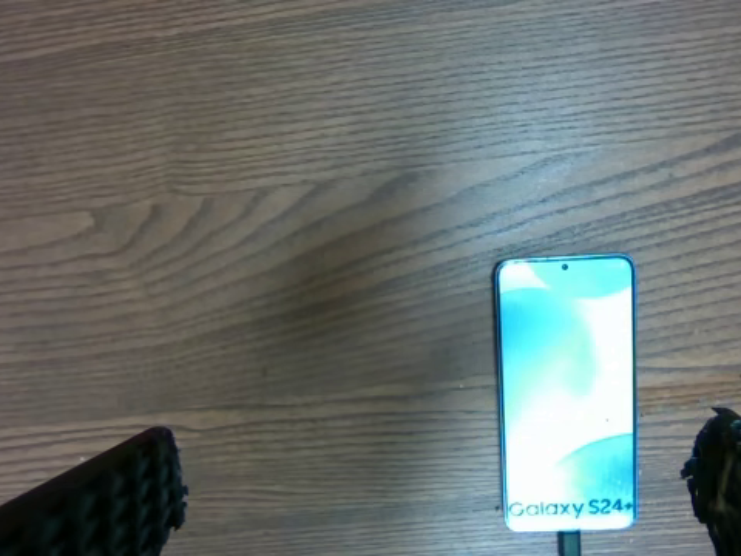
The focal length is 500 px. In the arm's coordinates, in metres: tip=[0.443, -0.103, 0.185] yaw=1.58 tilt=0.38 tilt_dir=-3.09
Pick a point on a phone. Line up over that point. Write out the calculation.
Phone: pixel (565, 295)
Going straight down, the gripper lands at: (429, 311)
Offset right in the picture: about 0.074 m
Offset up in the picture: about 0.011 m
Picture right, in the arm's axes = (cos(yaw), sin(yaw)) = (cos(1.58), sin(1.58)) = (-0.009, 1.000)
Picture up, in the arm's axes = (-sin(yaw), cos(yaw)) = (-1.000, -0.009)
Move = offset right * picture right + offset up * picture up = 0.074 * (-0.009, 1.000) + 0.011 * (-1.000, -0.009) = (-0.012, 0.074) m
Goal = tip + move = (0.443, -0.103) + (-0.012, 0.074) = (0.431, -0.029) m
Distance to move = sqrt((-0.012)^2 + 0.074^2) = 0.075 m
Lined up already (within 0.02 m)? 0.075 >= 0.02, so no
